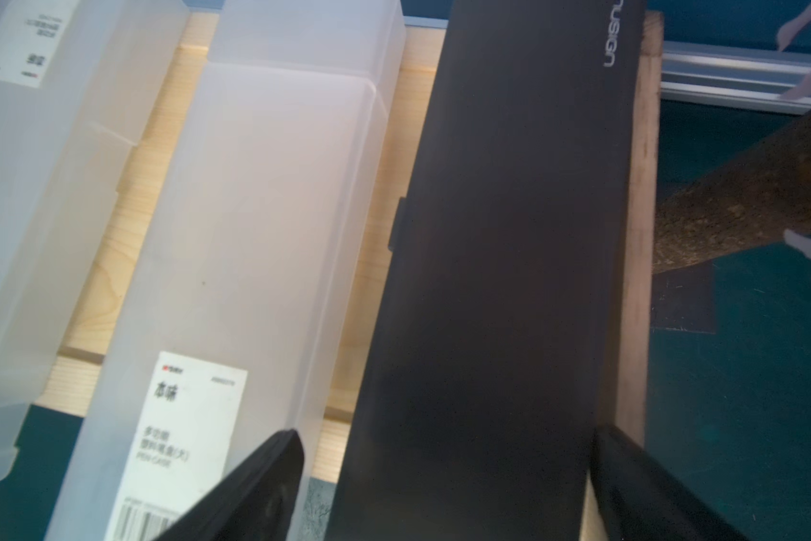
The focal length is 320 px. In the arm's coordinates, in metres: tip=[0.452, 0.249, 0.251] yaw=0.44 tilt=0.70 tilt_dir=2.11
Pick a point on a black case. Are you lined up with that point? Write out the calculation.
Black case: at (527, 60)
Spot straight below the gripper: (438, 451)
Error right in the picture ≈ 0.033 m
Error up in the picture ≈ 0.124 m
Picture right, in the arm's axes = (cos(yaw), sin(yaw)) = (cos(0.44), sin(0.44)) = (0.905, 0.426)
Picture up, in the arm's axes = (-sin(yaw), cos(yaw)) = (-0.426, 0.905)
Move = error right · picture right + error up · picture up = 0.033 · (0.905, 0.426) + 0.124 · (-0.426, 0.905) = (-0.023, 0.126) m
New position = tip + move = (0.452, 0.249) + (-0.023, 0.126) = (0.429, 0.375) m
Length of the move = √((-0.023)² + 0.126²) = 0.128 m
Lined up (within 0.02 m)? 0.128 ≥ 0.02, so no
